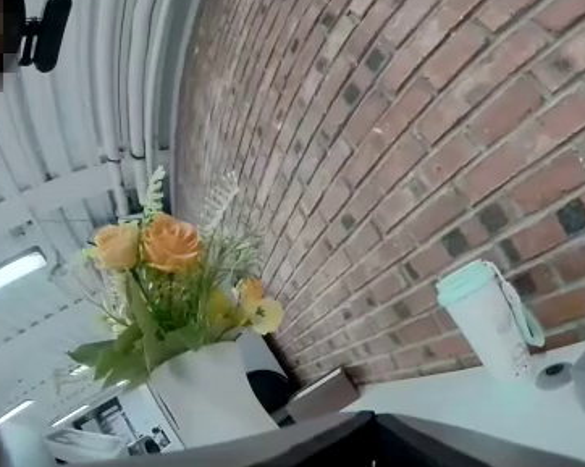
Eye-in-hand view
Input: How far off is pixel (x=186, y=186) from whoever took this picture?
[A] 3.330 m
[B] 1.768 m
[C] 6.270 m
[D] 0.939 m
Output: B
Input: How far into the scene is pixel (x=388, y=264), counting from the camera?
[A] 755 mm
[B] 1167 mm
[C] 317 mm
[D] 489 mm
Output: D
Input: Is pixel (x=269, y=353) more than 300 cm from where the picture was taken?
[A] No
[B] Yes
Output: A
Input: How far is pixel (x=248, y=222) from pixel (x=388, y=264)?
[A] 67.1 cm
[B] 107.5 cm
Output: A
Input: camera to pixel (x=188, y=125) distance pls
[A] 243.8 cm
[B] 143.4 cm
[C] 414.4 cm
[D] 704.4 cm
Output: B
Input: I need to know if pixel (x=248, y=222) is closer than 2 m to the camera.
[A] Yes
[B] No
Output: A
